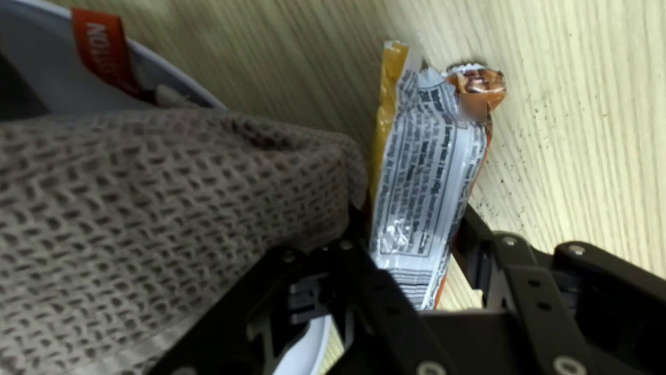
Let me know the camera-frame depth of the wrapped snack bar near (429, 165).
Roughly 13.1 centimetres.
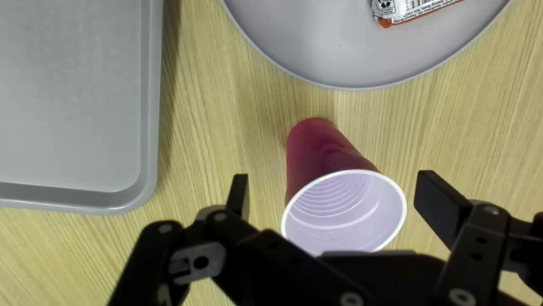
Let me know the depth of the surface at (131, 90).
Roughly 27.8 centimetres.
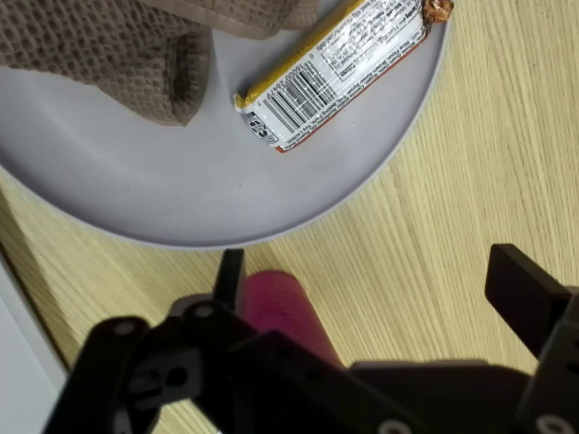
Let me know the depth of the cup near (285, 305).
Roughly 29.4 centimetres.
